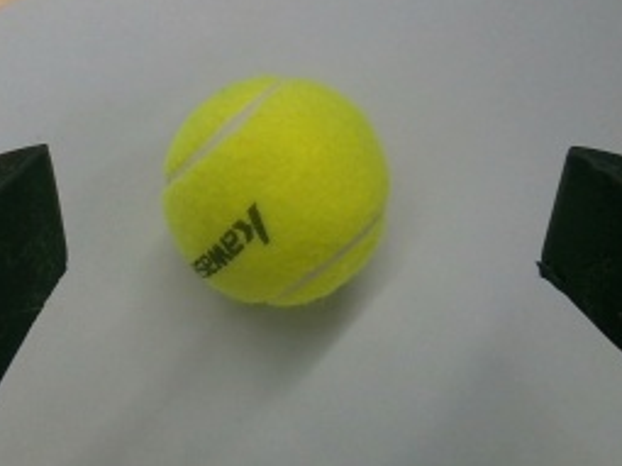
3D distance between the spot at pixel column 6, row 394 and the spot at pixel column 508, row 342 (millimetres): 160
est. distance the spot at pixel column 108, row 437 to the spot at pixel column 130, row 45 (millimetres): 158
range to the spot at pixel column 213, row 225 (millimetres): 131
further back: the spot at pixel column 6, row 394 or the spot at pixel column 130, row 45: spot at pixel column 130, row 45
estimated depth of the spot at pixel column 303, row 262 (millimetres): 135
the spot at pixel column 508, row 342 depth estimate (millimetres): 183
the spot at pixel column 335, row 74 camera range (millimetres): 228
